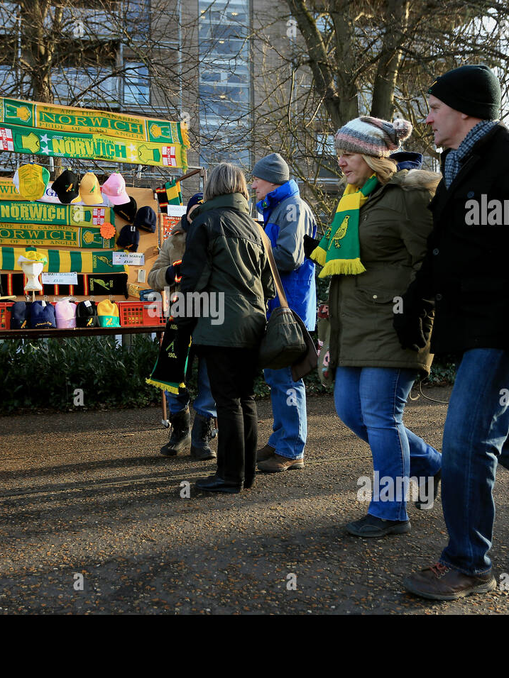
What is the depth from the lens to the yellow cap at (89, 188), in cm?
689.1
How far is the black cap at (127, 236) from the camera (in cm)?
696.5
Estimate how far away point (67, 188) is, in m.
6.680
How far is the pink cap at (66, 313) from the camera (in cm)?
626.2
